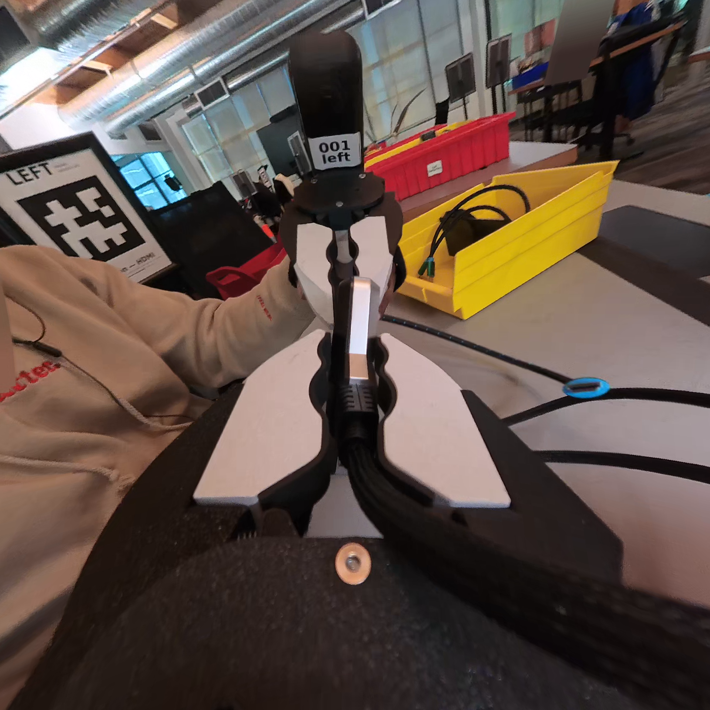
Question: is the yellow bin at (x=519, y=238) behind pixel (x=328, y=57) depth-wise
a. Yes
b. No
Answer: a.

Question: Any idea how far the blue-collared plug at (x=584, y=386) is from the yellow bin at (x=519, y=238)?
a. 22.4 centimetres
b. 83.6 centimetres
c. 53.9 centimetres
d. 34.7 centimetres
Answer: a.

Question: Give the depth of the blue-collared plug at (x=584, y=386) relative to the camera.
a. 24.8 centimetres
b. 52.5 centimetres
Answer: a.

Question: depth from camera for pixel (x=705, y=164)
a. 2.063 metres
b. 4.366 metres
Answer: a.

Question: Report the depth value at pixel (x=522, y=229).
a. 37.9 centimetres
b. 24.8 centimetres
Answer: a.

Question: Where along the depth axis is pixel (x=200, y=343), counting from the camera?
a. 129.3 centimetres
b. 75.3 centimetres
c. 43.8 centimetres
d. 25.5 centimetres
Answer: c.

